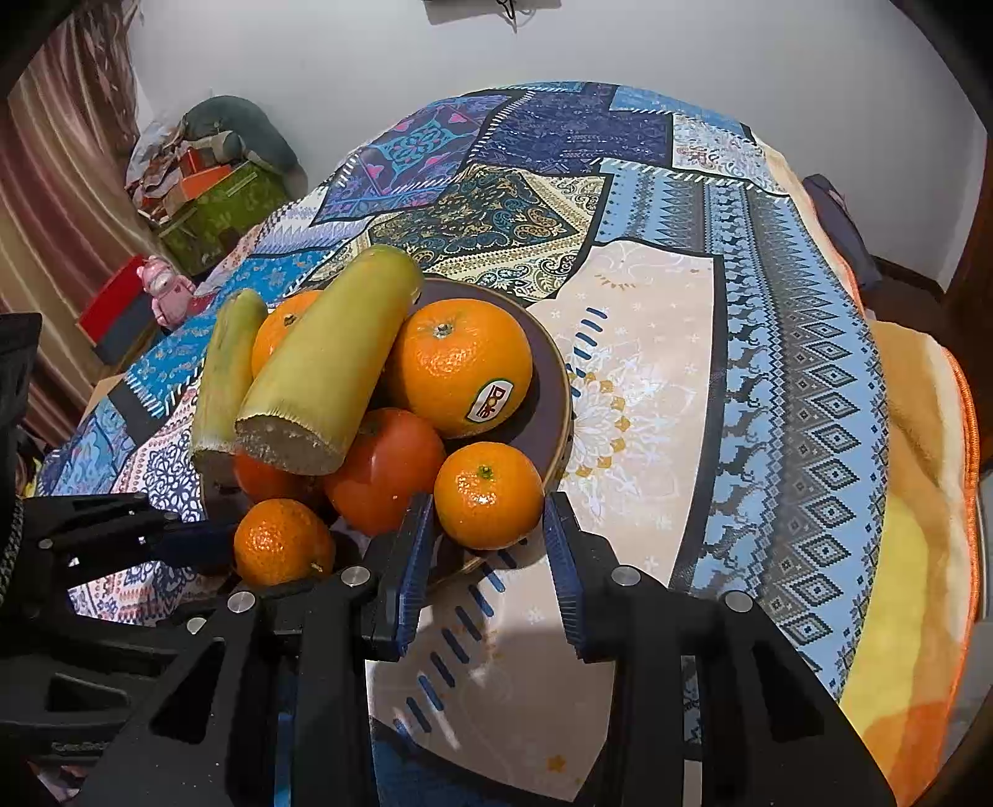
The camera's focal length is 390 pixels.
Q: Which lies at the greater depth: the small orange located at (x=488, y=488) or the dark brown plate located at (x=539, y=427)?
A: dark brown plate
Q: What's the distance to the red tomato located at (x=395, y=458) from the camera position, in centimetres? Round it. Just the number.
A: 12
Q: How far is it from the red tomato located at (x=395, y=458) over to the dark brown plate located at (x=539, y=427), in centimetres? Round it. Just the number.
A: 6
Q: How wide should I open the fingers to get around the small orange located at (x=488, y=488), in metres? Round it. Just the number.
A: 0.03
